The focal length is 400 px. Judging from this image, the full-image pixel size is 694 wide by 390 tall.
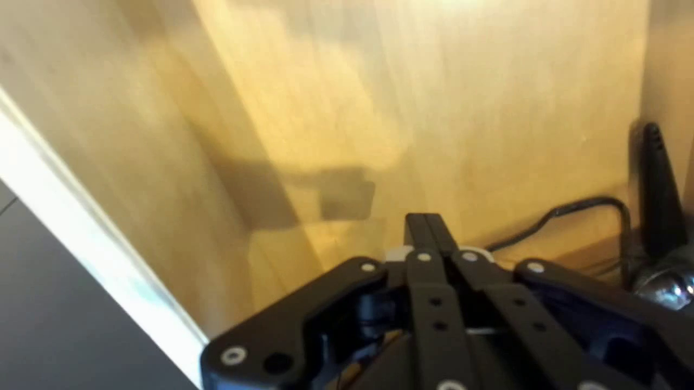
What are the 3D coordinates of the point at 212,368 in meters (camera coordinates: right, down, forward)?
(-0.028, 0.035, 0.081)

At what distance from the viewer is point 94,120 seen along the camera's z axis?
0.337ft

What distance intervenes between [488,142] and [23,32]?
0.178 meters

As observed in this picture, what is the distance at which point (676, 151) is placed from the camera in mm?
221

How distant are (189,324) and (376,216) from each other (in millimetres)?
116

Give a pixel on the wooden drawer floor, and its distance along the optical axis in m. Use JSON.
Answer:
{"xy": [353, 97], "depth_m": 0.172}

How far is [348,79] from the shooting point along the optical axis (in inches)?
6.59

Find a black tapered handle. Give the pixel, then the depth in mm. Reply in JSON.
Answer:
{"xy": [659, 189], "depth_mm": 221}

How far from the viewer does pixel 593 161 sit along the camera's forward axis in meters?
0.215

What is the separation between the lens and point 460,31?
165 mm

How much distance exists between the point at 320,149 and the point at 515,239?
0.129m

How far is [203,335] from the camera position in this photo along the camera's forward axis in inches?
4.56

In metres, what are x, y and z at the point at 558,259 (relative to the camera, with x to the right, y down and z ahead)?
(0.131, 0.040, 0.250)

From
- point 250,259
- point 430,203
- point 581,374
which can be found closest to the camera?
point 581,374

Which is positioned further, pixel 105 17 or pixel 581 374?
pixel 105 17

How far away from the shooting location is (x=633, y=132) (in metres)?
0.210

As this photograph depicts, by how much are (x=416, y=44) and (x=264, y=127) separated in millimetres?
73

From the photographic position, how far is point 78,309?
224 millimetres

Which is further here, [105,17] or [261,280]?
[261,280]
